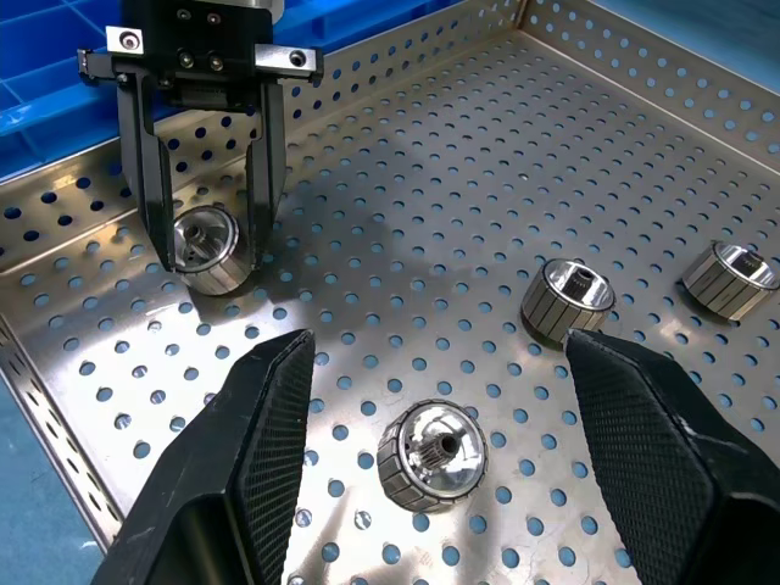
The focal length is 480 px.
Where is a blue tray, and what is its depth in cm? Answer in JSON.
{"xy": [55, 116], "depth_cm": 18.7}
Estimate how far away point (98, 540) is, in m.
0.131
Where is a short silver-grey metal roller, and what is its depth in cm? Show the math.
Position in the image: (432, 457)
Edges: (377, 469), (484, 442)
Apparent size = √((484 − 377)² + (469 − 442)²) = 110 px
Real size ≈ 4.0 cm
Distance from the camera = focal length × real size / apparent size = 480 × 4.0 / 110 = 17.5 cm
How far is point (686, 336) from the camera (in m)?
0.230
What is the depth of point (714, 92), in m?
0.311
